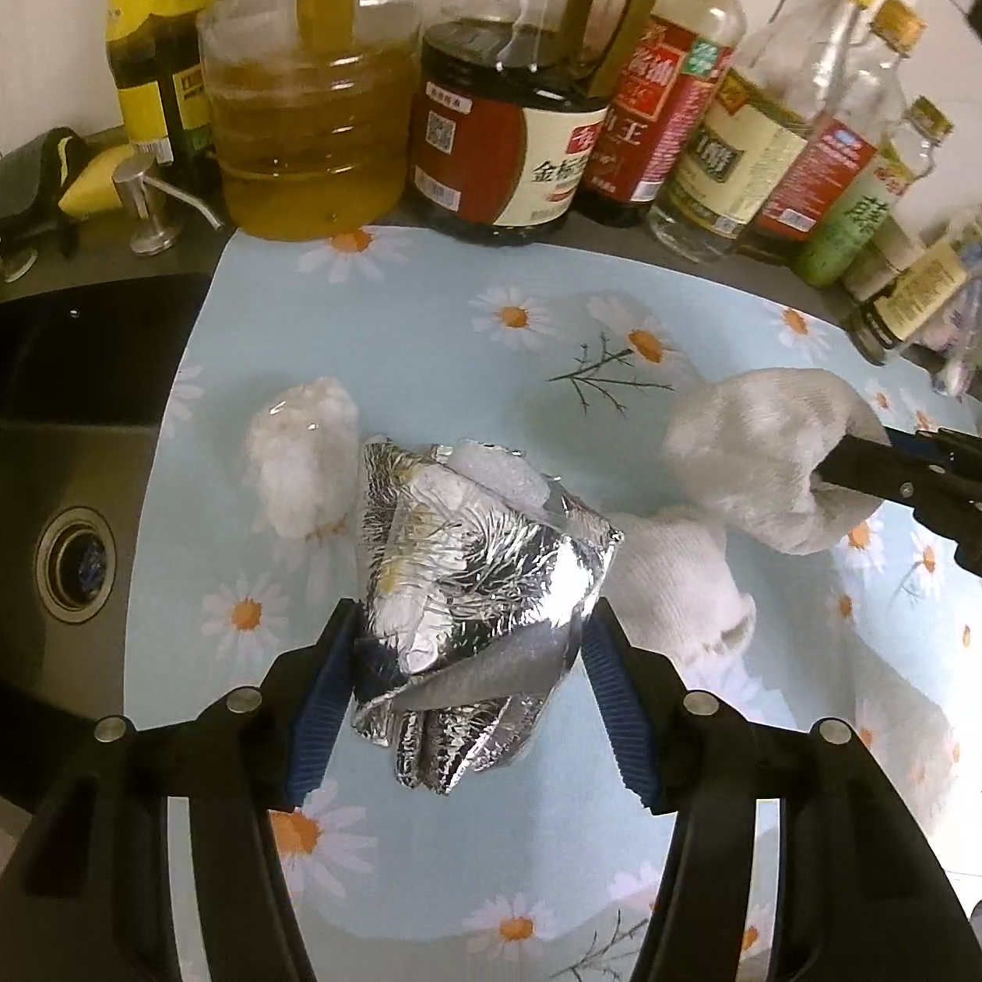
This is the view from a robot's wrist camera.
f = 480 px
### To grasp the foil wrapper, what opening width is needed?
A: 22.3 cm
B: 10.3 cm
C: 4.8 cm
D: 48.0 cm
C

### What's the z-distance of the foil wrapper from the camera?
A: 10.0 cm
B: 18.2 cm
A

